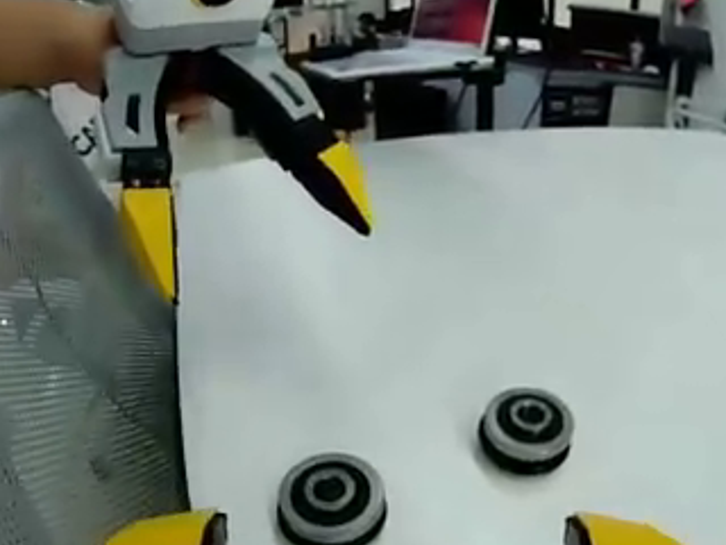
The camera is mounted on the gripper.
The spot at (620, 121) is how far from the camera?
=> 1983 millimetres
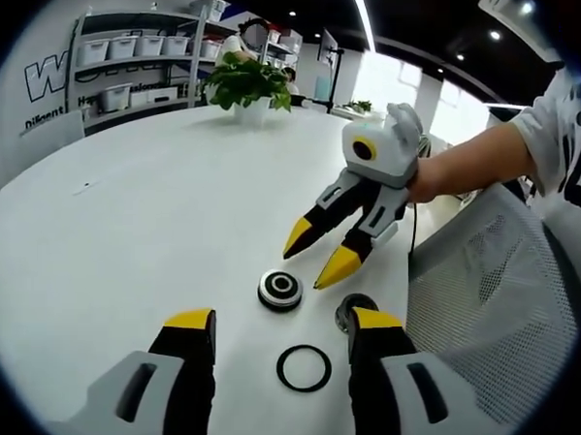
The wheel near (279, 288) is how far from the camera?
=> 181 millimetres
